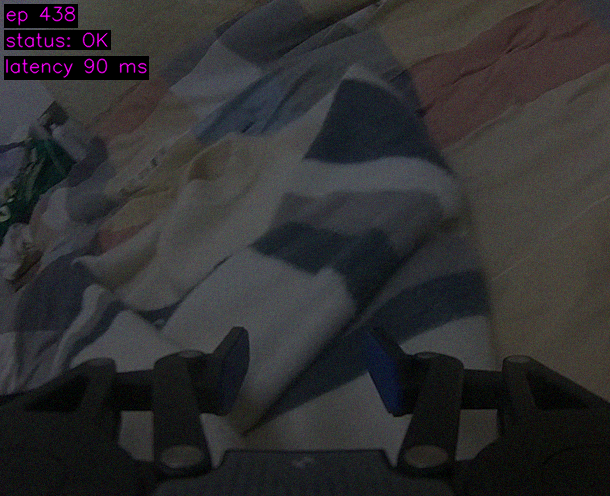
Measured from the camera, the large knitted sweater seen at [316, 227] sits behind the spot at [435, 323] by 10.3 cm.
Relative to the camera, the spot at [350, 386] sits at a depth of 20.3 cm.
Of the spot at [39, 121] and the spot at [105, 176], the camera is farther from the spot at [39, 121].
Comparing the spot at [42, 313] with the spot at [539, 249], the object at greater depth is the spot at [42, 313].
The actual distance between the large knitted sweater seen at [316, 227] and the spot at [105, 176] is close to 72.3 cm.
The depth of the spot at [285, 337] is 23.9 cm.
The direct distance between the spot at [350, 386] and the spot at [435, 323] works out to 5.3 cm.
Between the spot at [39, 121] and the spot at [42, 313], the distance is 105.2 cm.
